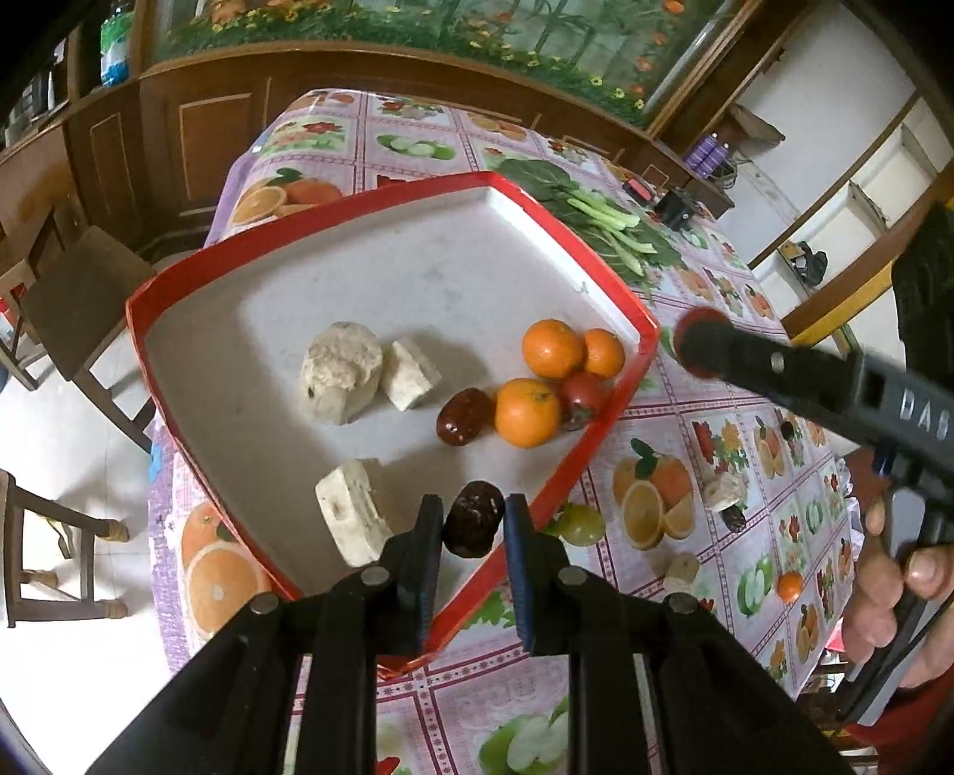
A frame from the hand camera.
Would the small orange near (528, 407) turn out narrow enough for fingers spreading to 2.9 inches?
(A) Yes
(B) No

(A) Yes

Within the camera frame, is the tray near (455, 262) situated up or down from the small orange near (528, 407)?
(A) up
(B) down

(A) up

